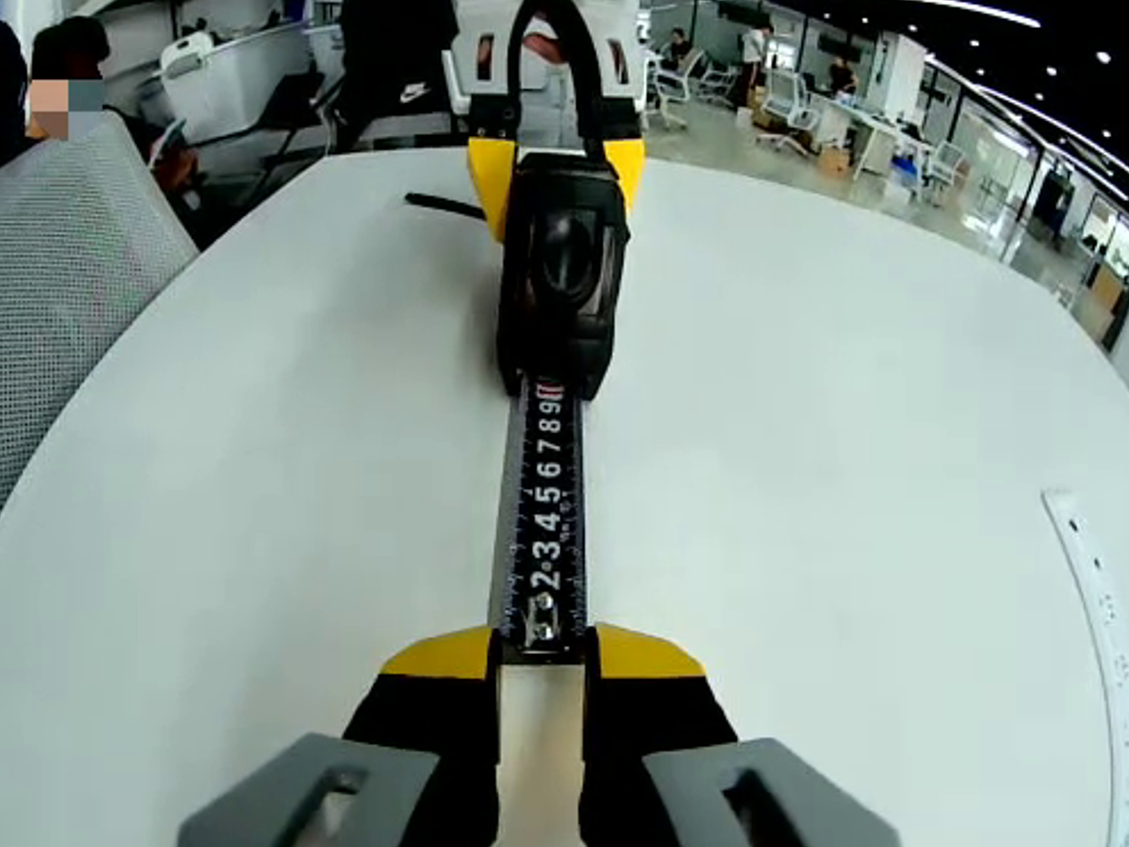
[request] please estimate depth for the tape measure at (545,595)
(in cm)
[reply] 12.5
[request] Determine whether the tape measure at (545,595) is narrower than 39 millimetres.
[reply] yes
